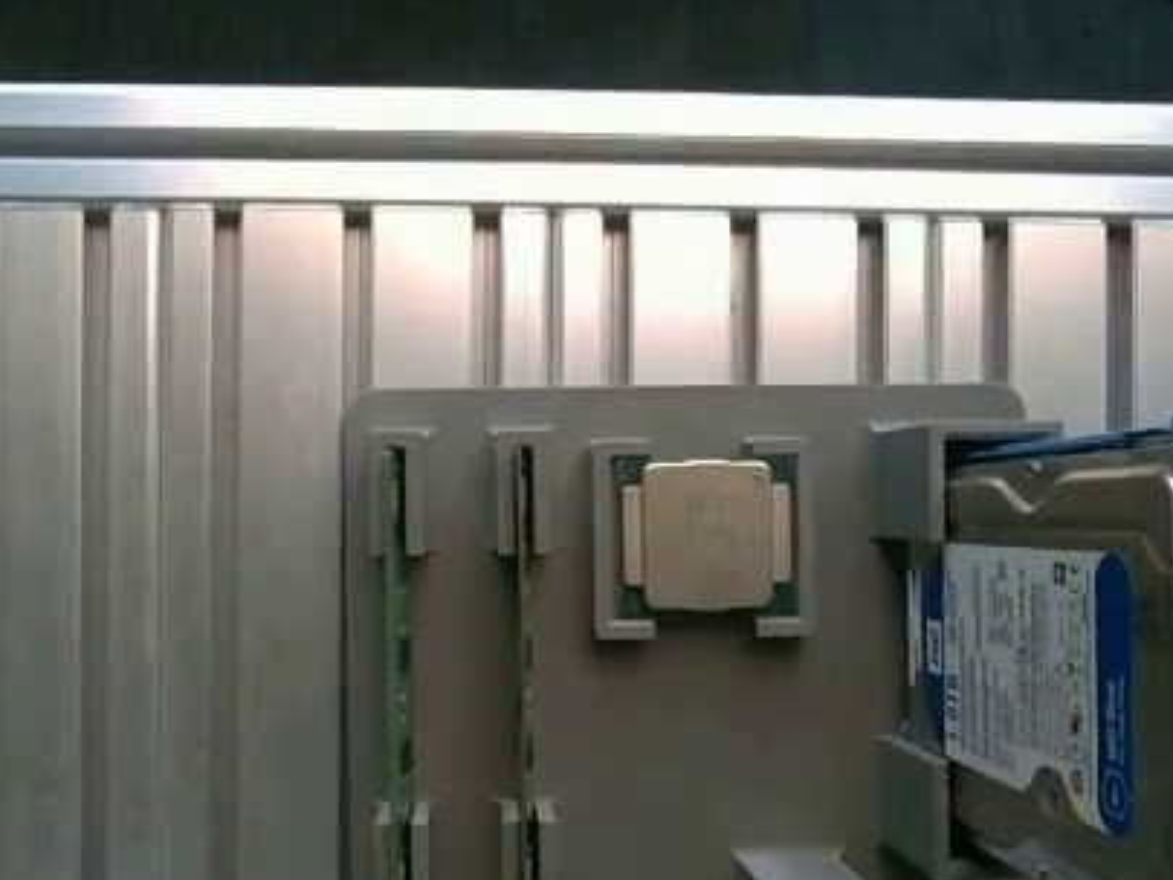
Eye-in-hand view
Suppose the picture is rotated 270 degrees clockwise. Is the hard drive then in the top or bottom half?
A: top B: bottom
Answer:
A
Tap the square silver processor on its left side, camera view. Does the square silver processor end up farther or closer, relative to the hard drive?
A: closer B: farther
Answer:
A
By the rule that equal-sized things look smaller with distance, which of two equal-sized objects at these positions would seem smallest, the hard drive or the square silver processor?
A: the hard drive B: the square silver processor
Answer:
B
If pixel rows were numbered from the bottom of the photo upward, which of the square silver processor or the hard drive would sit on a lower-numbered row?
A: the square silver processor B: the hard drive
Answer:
B
